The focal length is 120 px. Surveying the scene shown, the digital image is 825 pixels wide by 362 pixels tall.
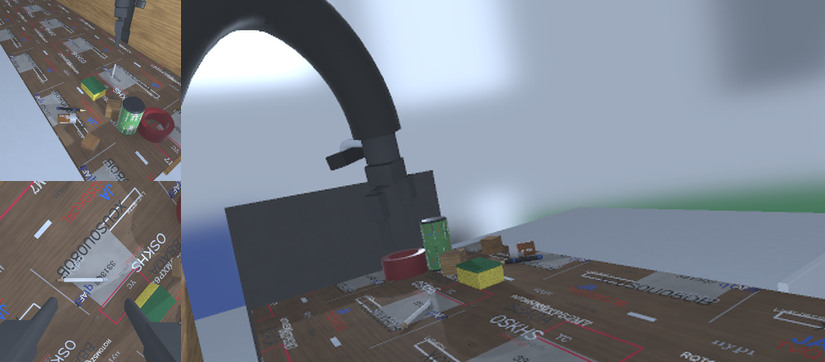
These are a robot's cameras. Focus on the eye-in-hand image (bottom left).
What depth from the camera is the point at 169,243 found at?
30.9cm

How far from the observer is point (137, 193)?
0.281m

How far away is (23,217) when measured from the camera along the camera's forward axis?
0.246 m

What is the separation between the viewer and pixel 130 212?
0.927 feet

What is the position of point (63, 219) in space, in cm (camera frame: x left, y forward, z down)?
(5.6, 25.9, -10.7)

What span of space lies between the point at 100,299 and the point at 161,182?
0.304m

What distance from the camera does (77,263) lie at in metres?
0.274

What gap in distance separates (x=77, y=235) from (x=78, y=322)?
7.73 inches

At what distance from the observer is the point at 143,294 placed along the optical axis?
30.0 cm

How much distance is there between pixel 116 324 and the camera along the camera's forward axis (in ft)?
1.010

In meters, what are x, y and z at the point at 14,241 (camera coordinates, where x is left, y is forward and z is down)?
(0.150, 0.248, -0.059)

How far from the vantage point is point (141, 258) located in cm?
30.0

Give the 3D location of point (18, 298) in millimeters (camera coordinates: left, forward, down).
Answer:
(151, 261, 56)

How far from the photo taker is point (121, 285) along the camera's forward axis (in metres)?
0.299
